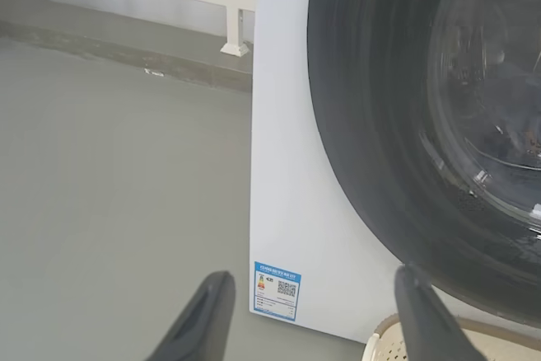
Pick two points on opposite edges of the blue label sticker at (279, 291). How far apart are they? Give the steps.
Physical span ≈ 6.2 cm
Endpoints: (255, 289), (298, 294)
Span in pixels = √((298 − 255)² + (294 − 289)²) = 43 px
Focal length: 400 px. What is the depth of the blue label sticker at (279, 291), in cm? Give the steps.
Depth = focal length × physical span ÷ span in pixels = 400 × 6.2 ÷ 43 = 57.7 cm
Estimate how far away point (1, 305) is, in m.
0.570
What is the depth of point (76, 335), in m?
0.551
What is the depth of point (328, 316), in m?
0.560
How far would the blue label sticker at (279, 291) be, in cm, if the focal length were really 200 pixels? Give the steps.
Depth = focal length × physical span ÷ span in pixels = 200 × 6.2 ÷ 43 = 28.8 cm
